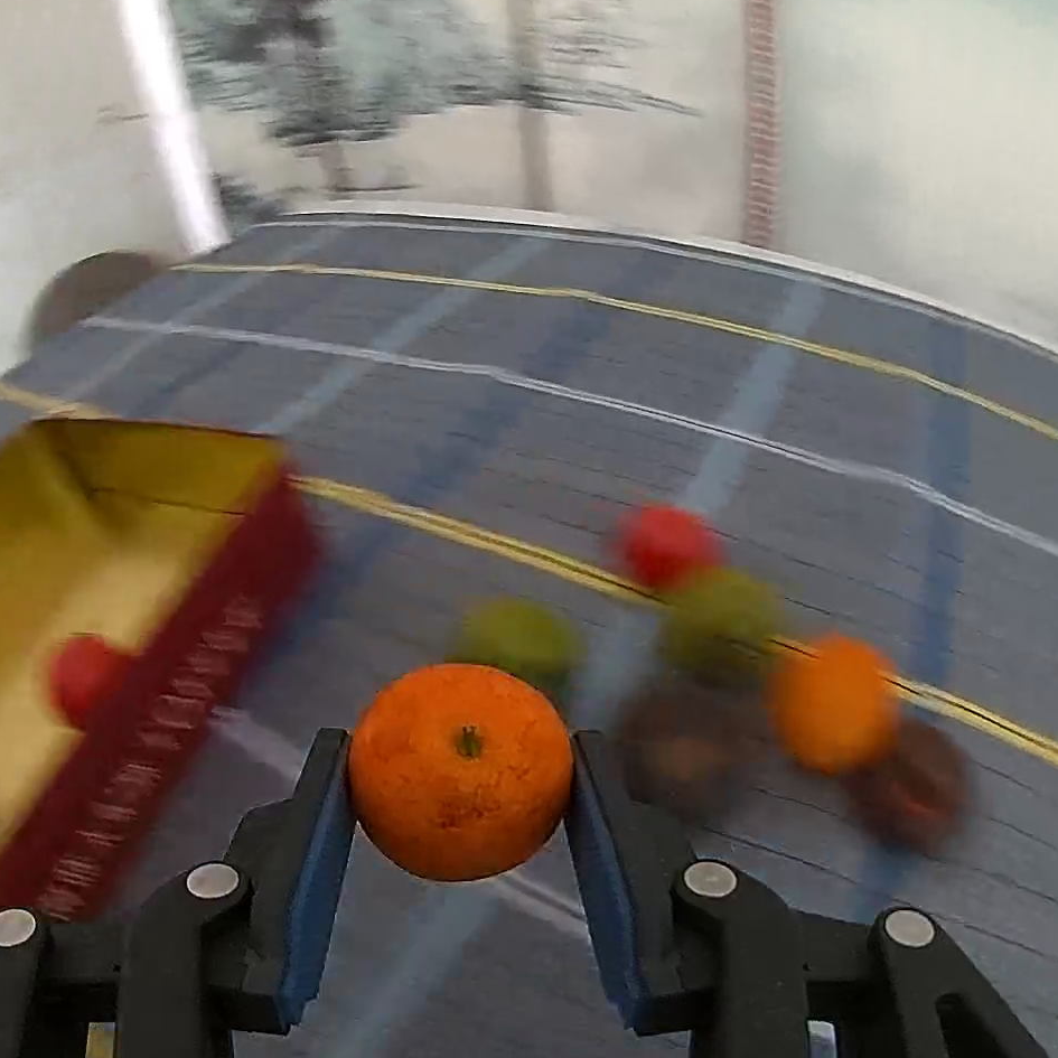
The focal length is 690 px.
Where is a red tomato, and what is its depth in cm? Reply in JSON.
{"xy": [664, 543], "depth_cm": 21.5}
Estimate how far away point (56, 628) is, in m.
0.259
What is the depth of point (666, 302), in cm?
38.5
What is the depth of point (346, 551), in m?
0.267
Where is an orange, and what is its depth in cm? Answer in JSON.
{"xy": [459, 750], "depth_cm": 10.1}
